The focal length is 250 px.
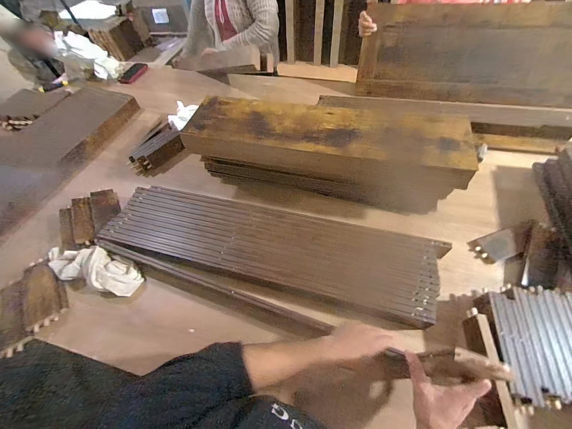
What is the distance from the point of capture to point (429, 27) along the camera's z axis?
2.942 feet

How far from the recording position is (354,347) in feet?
1.467

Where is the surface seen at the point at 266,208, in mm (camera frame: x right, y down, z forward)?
(-54, -16, 691)

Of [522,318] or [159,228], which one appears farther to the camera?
[159,228]

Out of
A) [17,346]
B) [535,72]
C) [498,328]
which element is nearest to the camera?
[498,328]

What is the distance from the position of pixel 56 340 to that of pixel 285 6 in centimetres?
235.8

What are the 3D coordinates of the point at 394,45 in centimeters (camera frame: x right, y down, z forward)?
(41.1, -64.0, 93.8)

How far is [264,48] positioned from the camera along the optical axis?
1.105m

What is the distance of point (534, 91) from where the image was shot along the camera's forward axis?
0.930 m

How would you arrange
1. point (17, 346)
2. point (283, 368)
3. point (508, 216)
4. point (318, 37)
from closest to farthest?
point (283, 368) < point (17, 346) < point (508, 216) < point (318, 37)

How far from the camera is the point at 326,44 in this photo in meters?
1.997

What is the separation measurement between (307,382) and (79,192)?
3.134 ft

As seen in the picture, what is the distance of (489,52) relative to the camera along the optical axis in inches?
35.40

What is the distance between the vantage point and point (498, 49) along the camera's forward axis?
88.7 cm

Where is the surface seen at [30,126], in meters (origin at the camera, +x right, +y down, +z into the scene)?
(-0.988, -0.342, 0.961)

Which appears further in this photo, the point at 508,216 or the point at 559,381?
the point at 508,216

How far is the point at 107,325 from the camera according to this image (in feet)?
1.941

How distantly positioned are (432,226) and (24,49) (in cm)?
194.1

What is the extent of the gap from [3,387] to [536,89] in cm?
180.3

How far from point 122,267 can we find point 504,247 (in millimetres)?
961

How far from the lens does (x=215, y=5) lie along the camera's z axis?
3.457 ft

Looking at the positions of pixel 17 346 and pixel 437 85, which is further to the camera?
pixel 437 85

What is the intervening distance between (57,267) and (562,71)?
1.714 meters
